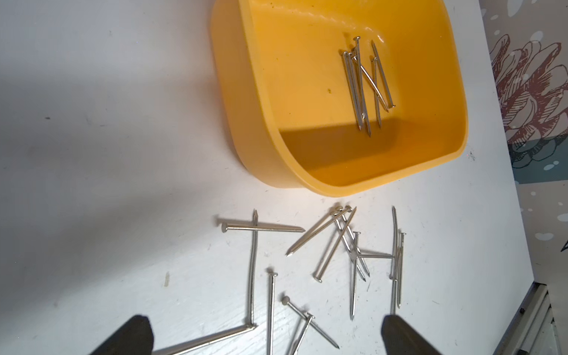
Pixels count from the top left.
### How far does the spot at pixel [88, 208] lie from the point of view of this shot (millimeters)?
125 millimeters

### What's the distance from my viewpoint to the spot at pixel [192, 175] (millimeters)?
159 millimeters

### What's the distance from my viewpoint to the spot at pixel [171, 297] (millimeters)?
143 millimeters

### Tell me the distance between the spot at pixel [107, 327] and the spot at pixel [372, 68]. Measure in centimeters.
31.3 centimeters

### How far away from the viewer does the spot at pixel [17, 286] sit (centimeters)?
10.6 centimeters

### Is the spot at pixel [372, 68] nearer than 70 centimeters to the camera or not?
yep

